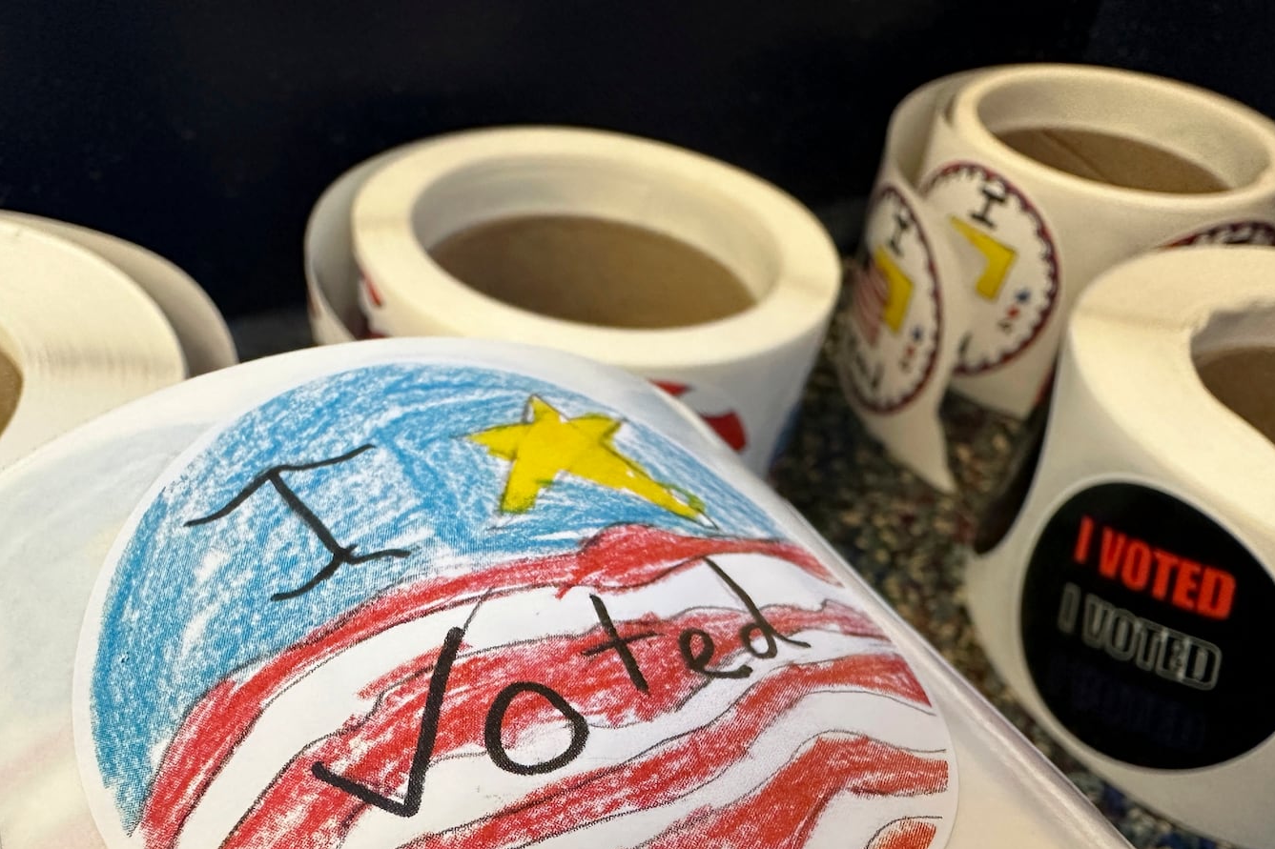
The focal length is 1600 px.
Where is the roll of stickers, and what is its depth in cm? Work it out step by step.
Position in the image: (585, 266)
Edge pixels: (315, 211), (827, 312)
Span in pixels = √((827 - 315)² + (312 - 211)²) = 522 px
Physical span ≈ 11.7 cm
Distance = focal length × physical span / span in pixels = 1600 × 11.7 / 522 = 35.9 cm
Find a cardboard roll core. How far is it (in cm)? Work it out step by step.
Position in the image: (593, 271)
Edge pixels: (432, 249), (755, 301)
Span in pixels = √((755 - 432)² + (301 - 249)²) = 327 px
Physical span ≈ 7.7 cm
Distance = focal length × physical span / span in pixels = 1600 × 7.7 / 327 = 37.7 cm
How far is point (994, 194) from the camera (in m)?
0.374
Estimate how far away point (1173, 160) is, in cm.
41.1
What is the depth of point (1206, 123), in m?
0.402
